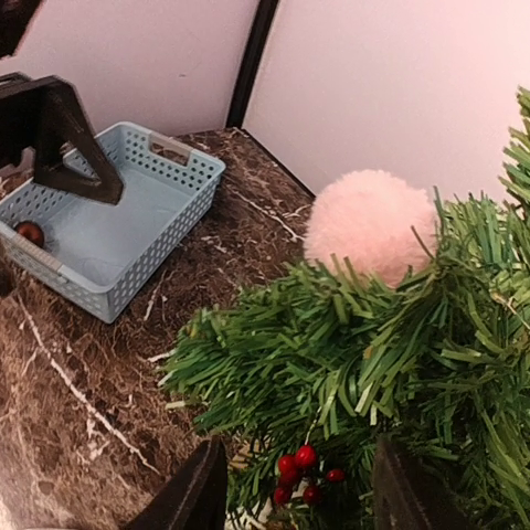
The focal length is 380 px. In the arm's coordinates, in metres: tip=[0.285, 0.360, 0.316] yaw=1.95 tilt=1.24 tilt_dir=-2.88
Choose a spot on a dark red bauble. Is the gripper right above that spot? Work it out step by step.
Dark red bauble: at (305, 458)
Going straight down, the gripper lands at: (251, 491)
Gap right in the image ≈ 0.012 m
Gap up in the image ≈ 0.009 m
Image right, in the arm's axes = (cos(yaw), sin(yaw)) = (cos(1.95), sin(1.95)) = (-0.370, 0.929)
Image up, in the arm's axes = (-sin(yaw), cos(yaw)) = (-0.929, -0.370)
Move = gap right * image right + gap up * image up = 0.012 * (-0.370, 0.929) + 0.009 * (-0.929, -0.370) = (-0.013, 0.008) m
Goal = tip + move = (0.285, 0.360) + (-0.013, 0.008) = (0.272, 0.368) m
Distance to move = sqrt((-0.013)^2 + 0.008^2) = 0.015 m
Lined up (within 0.02 m)? 0.015 < 0.02, so yes
